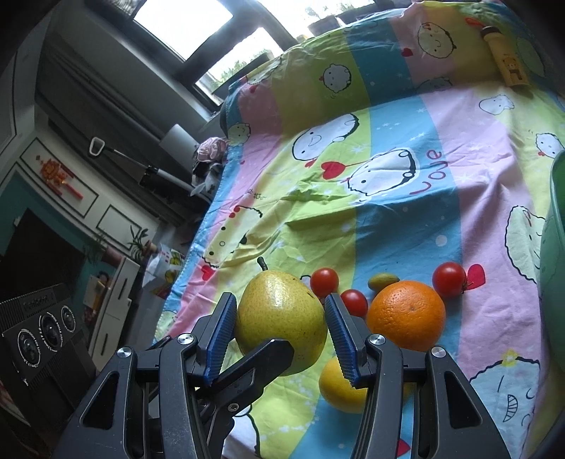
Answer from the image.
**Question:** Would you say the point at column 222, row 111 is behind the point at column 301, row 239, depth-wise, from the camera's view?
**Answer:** yep

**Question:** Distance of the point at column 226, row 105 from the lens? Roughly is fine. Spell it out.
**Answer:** fifty-nine centimetres

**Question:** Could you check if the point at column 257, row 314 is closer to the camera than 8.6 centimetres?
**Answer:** nope

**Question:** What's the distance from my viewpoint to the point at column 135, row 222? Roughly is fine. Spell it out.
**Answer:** two hundred nine centimetres

